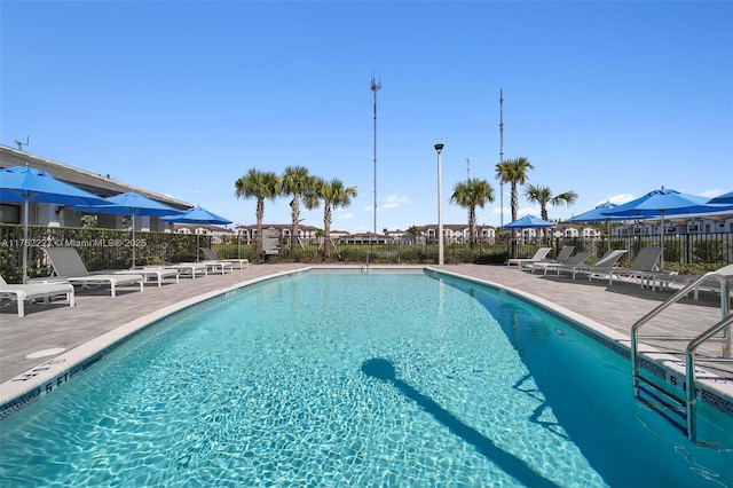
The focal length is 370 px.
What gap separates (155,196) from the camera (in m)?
20.4

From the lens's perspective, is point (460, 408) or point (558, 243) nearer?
point (460, 408)

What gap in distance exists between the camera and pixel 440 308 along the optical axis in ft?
27.6

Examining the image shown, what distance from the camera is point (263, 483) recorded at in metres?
2.37

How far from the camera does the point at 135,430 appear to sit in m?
3.04

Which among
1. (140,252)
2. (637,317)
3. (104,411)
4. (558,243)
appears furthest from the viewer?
(558,243)

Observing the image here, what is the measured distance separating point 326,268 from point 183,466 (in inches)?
664

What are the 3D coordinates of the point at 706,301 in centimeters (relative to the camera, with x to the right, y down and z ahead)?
(662, 113, 727)

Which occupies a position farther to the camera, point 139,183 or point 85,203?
point 139,183

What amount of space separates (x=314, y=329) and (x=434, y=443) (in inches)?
154

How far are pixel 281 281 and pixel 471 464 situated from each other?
12430mm

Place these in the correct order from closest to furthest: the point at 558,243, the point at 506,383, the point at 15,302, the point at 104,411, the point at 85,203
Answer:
the point at 104,411 < the point at 506,383 < the point at 15,302 < the point at 85,203 < the point at 558,243

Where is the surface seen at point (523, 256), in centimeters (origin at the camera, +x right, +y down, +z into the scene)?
(913, 70, 2159)

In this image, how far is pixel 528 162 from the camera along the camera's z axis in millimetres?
21984

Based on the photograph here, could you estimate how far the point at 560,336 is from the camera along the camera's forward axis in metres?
5.75

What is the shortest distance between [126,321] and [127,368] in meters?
1.51

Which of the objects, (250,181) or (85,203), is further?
(250,181)

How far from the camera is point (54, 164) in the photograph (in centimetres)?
1319

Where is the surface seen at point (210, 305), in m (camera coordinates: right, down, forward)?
(-3.53, 1.39, 8.42)

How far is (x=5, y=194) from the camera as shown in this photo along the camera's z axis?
8.22 m

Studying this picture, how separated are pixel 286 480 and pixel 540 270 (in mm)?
15204

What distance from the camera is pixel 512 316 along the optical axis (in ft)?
24.4

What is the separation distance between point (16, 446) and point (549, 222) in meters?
19.3
